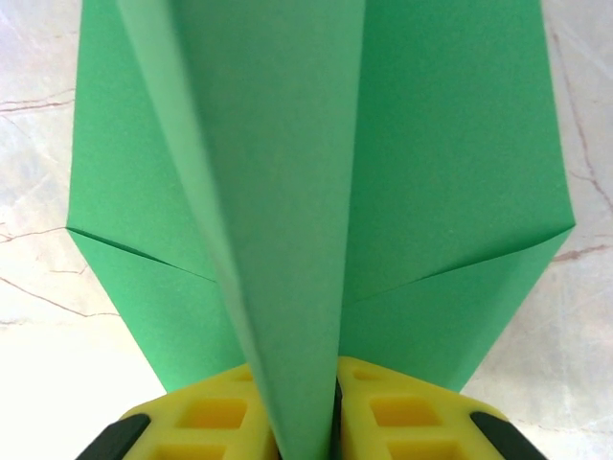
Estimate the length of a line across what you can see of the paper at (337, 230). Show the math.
True size ≈ 10.6 cm
Opposite edges: (73, 230), (567, 230)
Size in the image = 567 − 73 = 494 px
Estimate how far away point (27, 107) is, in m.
0.08
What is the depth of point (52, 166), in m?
0.08
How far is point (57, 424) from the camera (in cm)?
11.0
